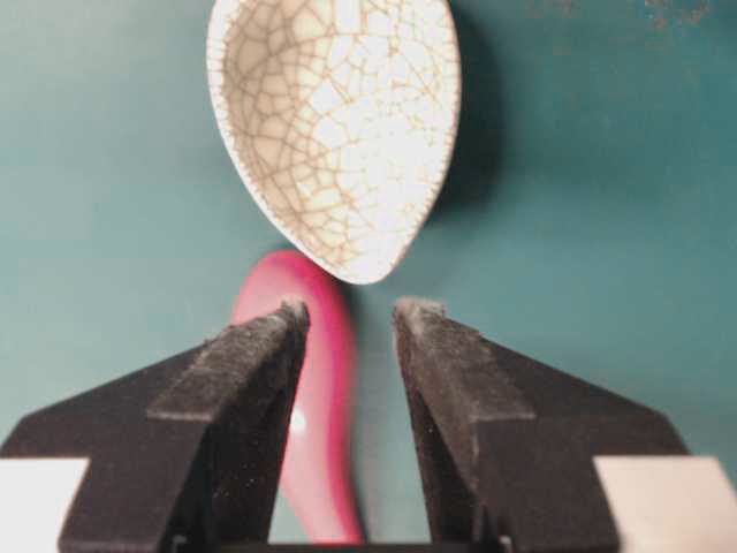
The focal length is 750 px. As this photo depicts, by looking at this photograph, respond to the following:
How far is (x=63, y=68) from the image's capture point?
223mm

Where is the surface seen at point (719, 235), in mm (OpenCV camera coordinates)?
(104, -15, 219)

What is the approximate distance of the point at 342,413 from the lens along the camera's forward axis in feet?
0.76

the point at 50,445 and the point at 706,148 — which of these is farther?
the point at 706,148

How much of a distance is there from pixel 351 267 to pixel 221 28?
0.229 ft

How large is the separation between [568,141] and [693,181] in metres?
0.04

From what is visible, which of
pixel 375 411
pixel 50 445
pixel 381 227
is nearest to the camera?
pixel 50 445

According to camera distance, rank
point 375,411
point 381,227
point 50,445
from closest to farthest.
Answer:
point 50,445 → point 381,227 → point 375,411

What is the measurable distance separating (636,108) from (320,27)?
93 mm

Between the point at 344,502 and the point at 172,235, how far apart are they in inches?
3.90

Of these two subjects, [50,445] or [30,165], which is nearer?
[50,445]

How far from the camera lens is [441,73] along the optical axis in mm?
196

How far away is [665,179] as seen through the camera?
218mm

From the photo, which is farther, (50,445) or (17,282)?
(17,282)

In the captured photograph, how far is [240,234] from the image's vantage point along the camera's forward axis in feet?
0.75

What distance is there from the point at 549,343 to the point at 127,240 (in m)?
0.13

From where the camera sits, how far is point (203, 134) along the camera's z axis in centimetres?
22.4

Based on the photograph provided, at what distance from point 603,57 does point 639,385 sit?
0.320ft

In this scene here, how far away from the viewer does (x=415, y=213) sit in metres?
0.20

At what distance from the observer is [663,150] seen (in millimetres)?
217

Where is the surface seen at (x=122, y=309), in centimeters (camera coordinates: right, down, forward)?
(-7.5, 0.7, 23.3)

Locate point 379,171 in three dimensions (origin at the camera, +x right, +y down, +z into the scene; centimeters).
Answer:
(0.4, -3.3, 21.0)

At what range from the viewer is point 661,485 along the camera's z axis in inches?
3.19
